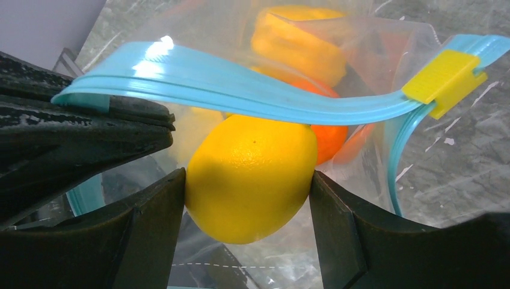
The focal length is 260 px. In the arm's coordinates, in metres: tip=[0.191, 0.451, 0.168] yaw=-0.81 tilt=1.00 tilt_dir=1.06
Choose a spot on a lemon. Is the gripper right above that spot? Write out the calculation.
Lemon: at (252, 164)
Going straight down, the gripper lands at: (249, 176)
Offset right in the image ≈ 0.016 m
Offset up in the image ≈ 0.007 m
Image right, in the arm's axes = (cos(yaw), sin(yaw)) = (cos(-0.81), sin(-0.81)) = (0.689, -0.724)
Image up, in the arm's axes = (-sin(yaw), cos(yaw)) = (0.724, 0.689)
Move = offset right × image right + offset up × image up = 0.016 × (0.689, -0.724) + 0.007 × (0.724, 0.689) = (0.016, -0.007) m
Target = tip + move = (0.191, 0.451) + (0.016, -0.007) = (0.207, 0.444) m
Length of the move = √(0.016² + (-0.007)²) = 0.017 m
Lined up (within 0.02 m)? 0.017 < 0.02, so yes
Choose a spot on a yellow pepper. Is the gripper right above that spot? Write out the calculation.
Yellow pepper: at (285, 44)
Going straight down, the gripper lands at: (249, 176)
Offset right in the image ≈ -0.003 m
Offset up in the image ≈ 0.108 m
Image right, in the arm's axes = (cos(yaw), sin(yaw)) = (cos(-0.81), sin(-0.81)) = (0.689, -0.724)
Image up, in the arm's axes = (-sin(yaw), cos(yaw)) = (0.724, 0.689)
Move = offset right × image right + offset up × image up = -0.003 × (0.689, -0.724) + 0.108 × (0.724, 0.689) = (0.076, 0.077) m
Target = tip + move = (0.191, 0.451) + (0.076, 0.077) = (0.267, 0.528) m
Length of the move = √(0.076² + 0.077²) = 0.108 m
Lined up (within 0.02 m)? 0.108 ≥ 0.02, so no
